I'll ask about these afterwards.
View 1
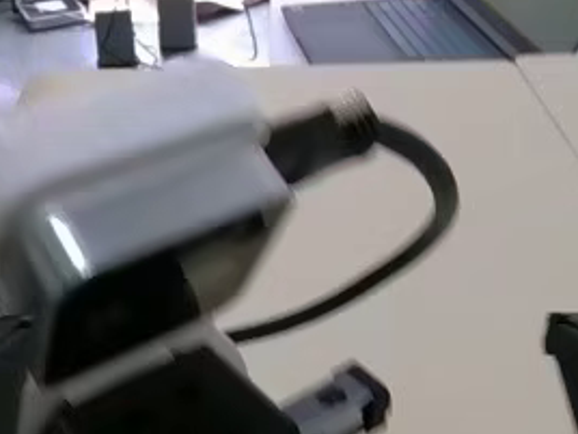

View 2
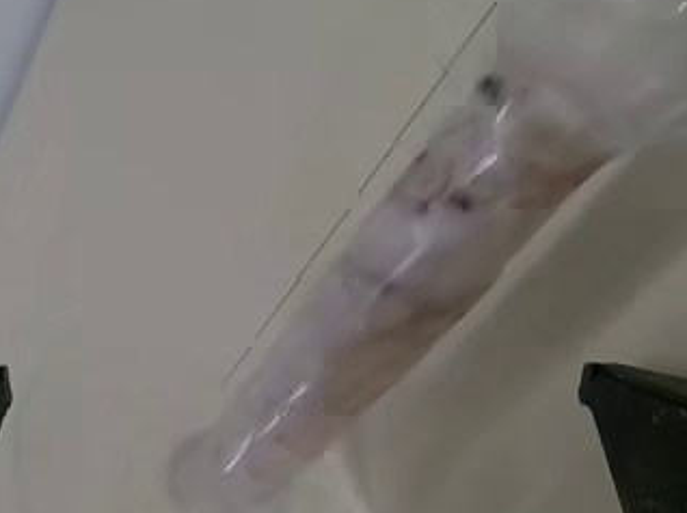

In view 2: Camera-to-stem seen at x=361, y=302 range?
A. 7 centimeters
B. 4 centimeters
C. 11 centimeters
C
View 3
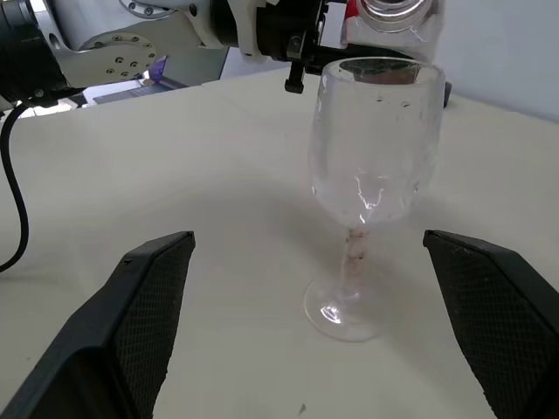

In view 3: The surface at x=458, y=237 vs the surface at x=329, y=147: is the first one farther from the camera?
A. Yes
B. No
B
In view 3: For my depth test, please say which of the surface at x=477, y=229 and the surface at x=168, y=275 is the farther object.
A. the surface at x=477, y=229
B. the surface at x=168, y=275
A
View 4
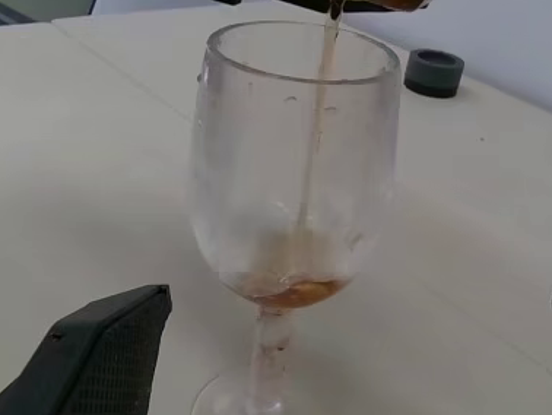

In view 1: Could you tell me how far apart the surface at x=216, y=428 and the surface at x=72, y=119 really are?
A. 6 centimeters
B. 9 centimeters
A
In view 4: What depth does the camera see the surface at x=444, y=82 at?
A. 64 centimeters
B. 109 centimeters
A
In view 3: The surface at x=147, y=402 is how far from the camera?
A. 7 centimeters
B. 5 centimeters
A
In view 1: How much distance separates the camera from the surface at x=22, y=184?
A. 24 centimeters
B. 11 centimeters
B
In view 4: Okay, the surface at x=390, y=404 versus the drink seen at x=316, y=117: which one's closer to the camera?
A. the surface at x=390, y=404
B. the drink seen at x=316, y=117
B
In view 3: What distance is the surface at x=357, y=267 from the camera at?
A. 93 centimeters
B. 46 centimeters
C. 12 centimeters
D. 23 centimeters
D
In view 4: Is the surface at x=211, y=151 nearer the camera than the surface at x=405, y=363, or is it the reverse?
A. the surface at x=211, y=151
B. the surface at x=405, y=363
A
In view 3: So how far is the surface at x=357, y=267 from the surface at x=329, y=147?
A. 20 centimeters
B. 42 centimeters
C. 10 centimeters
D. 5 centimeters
C
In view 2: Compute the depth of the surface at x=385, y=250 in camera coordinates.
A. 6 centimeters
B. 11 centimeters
B
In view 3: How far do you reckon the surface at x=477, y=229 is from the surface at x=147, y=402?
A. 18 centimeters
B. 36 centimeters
B
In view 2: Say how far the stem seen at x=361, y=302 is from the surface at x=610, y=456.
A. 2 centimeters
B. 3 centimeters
B
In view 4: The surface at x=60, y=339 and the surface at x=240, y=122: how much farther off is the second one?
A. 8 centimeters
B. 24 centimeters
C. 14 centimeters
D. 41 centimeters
A
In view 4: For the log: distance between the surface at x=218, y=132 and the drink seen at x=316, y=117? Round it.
3 centimeters
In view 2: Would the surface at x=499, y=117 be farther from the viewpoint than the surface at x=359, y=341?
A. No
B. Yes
A
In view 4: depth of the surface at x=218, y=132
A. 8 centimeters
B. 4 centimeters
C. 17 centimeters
C
